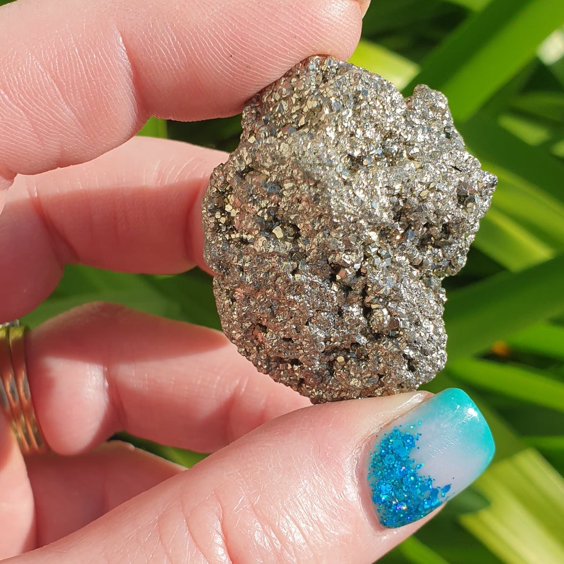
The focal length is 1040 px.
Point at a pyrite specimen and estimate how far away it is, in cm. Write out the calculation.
Position in the image: (342, 230)
Edge pixels: (328, 400), (357, 67)
Size in the image = sqrt((357 - 328)^2 + (400 - 67)^2) = 334 px
Real size ≈ 3.8 cm
Depth = focal length * real size / size in the image = 1040 * 3.8 / 334 = 11.8 cm
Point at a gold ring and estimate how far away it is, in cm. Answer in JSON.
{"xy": [11, 380], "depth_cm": 15.0}
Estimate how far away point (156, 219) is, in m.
0.15
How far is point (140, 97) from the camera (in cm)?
12.5
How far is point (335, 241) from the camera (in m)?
0.11
